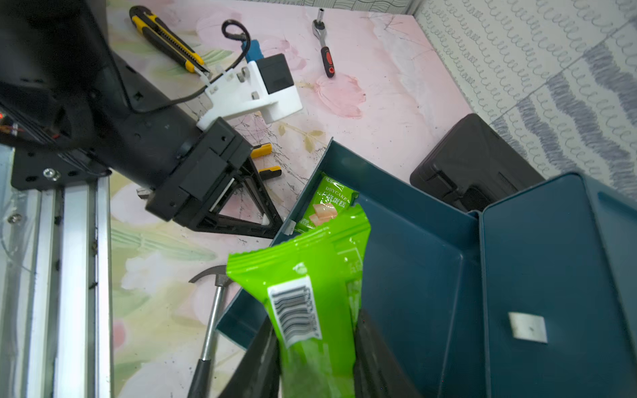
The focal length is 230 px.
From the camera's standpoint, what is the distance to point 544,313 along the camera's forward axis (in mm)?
146

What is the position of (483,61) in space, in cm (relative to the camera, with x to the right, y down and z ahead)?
(38.2, -29.9, 52.6)

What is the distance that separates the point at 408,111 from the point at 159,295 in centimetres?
50.6

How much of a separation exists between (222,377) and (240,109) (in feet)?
0.817

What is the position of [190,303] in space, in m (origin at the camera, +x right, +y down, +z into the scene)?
(-0.142, 0.108, 0.251)

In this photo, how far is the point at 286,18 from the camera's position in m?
0.477

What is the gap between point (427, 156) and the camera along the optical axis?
0.407 meters

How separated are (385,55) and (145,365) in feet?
2.123

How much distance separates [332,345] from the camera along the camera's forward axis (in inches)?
3.27

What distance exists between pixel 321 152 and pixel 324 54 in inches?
8.20

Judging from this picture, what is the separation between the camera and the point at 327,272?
0.262ft

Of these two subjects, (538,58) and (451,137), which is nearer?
(451,137)

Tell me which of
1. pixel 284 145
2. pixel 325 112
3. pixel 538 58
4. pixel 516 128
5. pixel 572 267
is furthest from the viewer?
pixel 516 128

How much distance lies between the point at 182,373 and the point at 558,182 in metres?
0.360

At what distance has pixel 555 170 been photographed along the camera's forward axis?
17.91 inches

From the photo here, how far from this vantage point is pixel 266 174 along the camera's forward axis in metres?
0.319

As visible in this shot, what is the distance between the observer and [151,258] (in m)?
0.255

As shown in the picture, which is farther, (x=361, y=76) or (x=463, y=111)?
(x=463, y=111)

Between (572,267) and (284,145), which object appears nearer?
(572,267)

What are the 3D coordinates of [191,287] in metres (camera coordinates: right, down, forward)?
(-0.144, 0.093, 0.256)

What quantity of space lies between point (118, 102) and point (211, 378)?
24.7cm

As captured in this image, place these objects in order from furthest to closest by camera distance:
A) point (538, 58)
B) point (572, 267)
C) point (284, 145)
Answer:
1. point (538, 58)
2. point (284, 145)
3. point (572, 267)

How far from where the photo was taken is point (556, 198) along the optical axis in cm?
16.3
